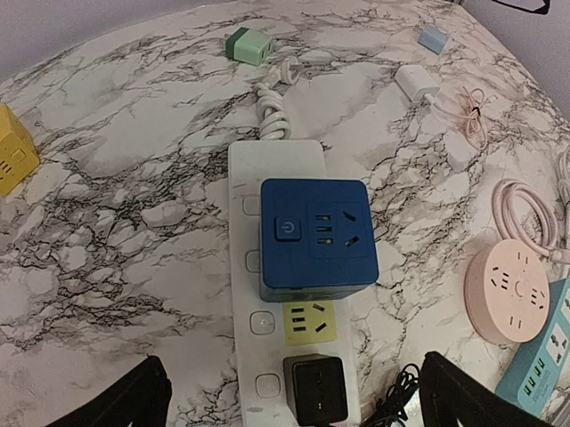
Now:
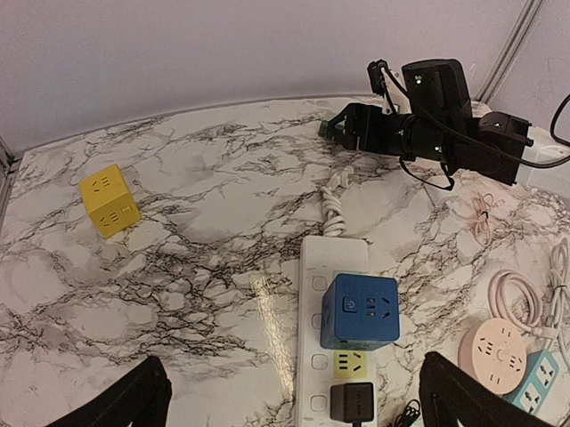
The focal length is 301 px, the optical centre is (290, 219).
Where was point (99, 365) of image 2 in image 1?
[7, 354]
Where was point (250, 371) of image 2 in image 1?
[174, 342]
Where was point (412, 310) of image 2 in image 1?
[396, 233]
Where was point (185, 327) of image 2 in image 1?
[89, 291]
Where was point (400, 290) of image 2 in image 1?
[376, 206]
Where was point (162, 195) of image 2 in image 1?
[64, 130]
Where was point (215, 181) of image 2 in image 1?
[125, 101]
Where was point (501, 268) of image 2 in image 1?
[504, 176]
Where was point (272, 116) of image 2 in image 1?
[197, 22]
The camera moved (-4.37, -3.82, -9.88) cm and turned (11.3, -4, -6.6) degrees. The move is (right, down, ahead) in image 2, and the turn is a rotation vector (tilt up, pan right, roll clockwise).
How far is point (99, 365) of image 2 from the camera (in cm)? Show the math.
In image 1: (7, 354)
Lens distortion: too large to triangulate
Depth by eye ≈ 25.9 cm
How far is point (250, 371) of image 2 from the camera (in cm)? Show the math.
In image 1: (174, 342)
Lens distortion: too large to triangulate
Depth by eye ≈ 28.4 cm
